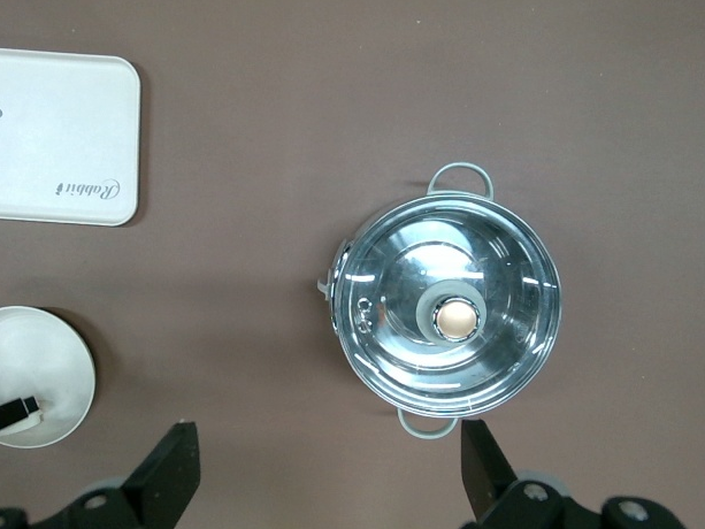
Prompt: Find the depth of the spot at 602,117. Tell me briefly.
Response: Depth: 57.4 centimeters.

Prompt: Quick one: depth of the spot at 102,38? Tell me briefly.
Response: About 58.9 centimeters from the camera.

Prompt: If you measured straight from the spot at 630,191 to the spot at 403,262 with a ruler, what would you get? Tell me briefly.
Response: Best guess: 32.0 centimeters.

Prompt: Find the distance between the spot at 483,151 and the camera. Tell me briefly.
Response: The spot at 483,151 sits about 58.4 centimeters away.

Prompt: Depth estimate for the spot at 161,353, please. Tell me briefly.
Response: 62.3 centimeters or so.

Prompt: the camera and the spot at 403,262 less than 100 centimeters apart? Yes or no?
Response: Yes.

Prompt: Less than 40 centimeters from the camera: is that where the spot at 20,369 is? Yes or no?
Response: No.

